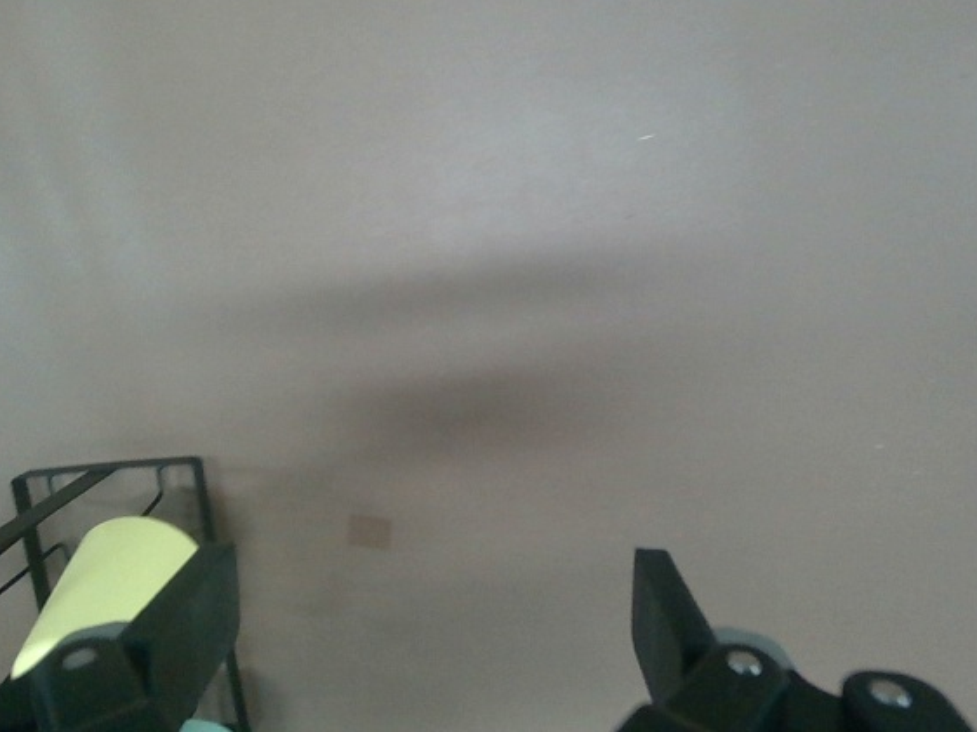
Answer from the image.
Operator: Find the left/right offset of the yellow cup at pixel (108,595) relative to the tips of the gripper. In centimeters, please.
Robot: Approximately 15.9 cm left.
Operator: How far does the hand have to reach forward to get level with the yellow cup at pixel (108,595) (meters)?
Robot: Approximately 0.132 m.
